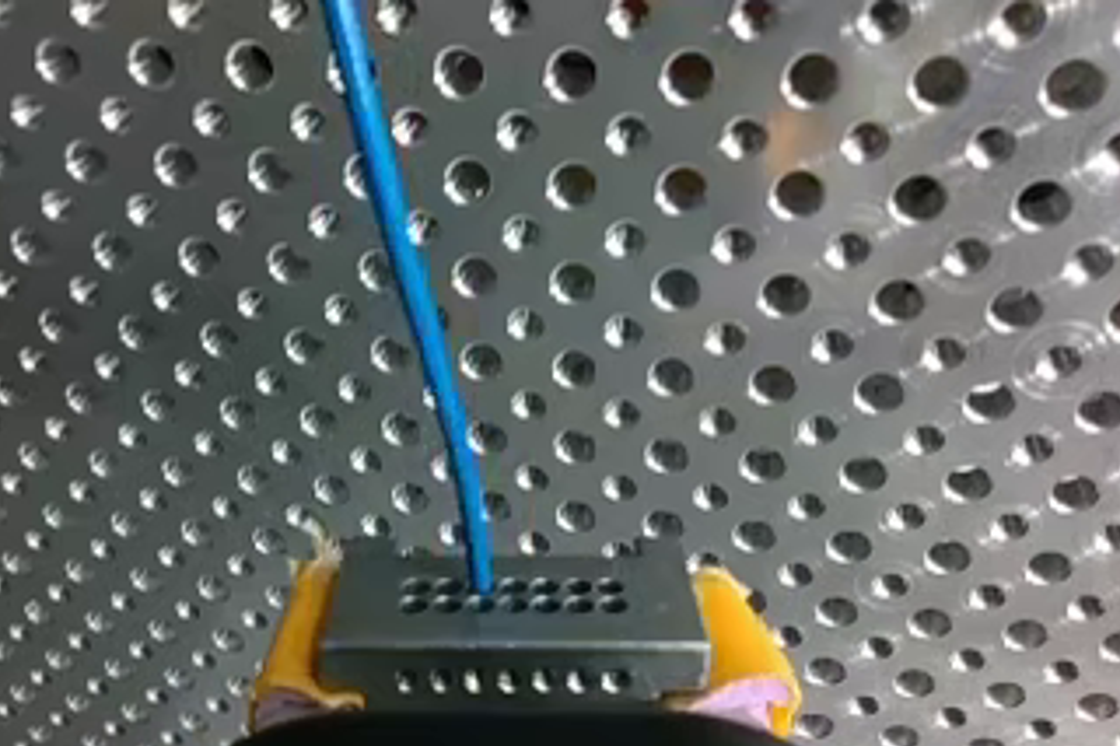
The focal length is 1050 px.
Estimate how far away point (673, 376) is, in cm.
21.8
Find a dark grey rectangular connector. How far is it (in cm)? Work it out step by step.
Pixel: (582, 635)
Opposite edges: (327, 623), (701, 623)
Apparent span = 701 - 327 = 374 px
Physical span ~ 3.8 cm
Distance = focal length * physical span / apparent span = 1050 * 3.8 / 374 = 10.7 cm
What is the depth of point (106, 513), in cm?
27.9
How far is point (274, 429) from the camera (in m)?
0.249
